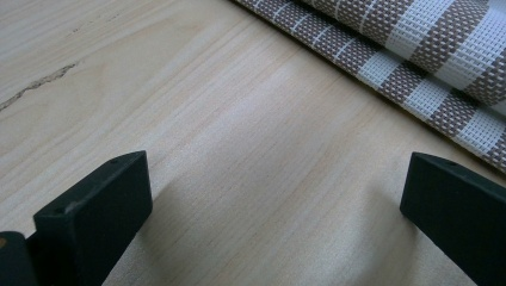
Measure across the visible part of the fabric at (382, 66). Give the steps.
Real size ≈ 1.7 cm
Edge pixels: (371, 86), (392, 52)
Size in pixels = sqrt((392 - 371)^2 + (86 - 52)^2) = 40 px
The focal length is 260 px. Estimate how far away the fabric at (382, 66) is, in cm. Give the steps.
Depth = focal length * real size / size in pixels = 260 * 1.7 / 40 = 11.1 cm
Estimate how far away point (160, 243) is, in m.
0.09
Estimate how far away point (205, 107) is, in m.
0.12
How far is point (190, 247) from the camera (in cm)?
9.2
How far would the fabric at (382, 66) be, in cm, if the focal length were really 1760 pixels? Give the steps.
Depth = focal length * real size / size in pixels = 1760 * 1.7 / 40 = 74.8 cm
